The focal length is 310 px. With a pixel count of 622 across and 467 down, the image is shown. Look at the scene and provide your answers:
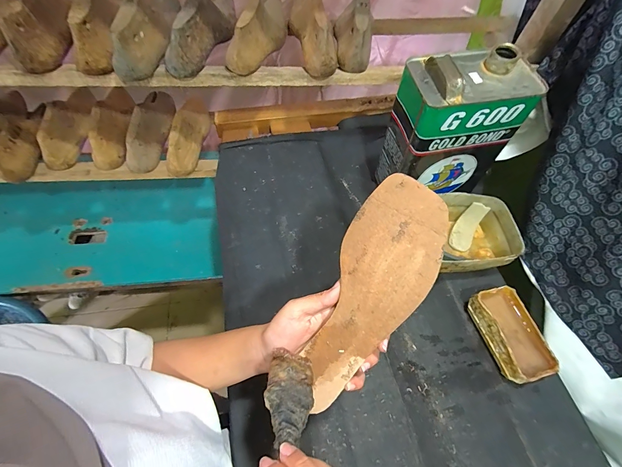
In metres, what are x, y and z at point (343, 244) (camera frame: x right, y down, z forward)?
(0.029, 0.010, 0.279)

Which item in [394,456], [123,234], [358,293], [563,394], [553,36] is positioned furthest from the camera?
[123,234]

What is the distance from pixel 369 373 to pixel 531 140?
0.54 metres

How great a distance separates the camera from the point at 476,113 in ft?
1.32

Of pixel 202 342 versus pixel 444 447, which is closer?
pixel 202 342

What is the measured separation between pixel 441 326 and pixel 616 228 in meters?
0.31

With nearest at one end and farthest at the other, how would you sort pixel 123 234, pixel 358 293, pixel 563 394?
pixel 358 293 < pixel 563 394 < pixel 123 234

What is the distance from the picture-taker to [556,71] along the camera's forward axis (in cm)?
51.2

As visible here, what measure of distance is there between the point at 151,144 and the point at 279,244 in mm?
335

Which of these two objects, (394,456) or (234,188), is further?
(234,188)

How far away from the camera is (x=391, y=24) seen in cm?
63.1

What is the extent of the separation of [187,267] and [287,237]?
36.7 centimetres

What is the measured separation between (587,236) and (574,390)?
268mm

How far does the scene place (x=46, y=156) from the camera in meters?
0.57

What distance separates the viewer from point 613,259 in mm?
475

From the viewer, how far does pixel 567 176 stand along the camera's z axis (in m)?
0.51

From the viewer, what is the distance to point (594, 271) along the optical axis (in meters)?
0.49

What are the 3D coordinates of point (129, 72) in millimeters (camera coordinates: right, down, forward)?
(-256, -226, 435)

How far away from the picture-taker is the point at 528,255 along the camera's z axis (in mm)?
584

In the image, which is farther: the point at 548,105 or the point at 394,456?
the point at 548,105

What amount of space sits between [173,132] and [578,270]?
2.473 ft

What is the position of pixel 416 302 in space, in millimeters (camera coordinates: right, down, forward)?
(90, 58, 263)

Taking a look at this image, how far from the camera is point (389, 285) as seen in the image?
0.880 ft
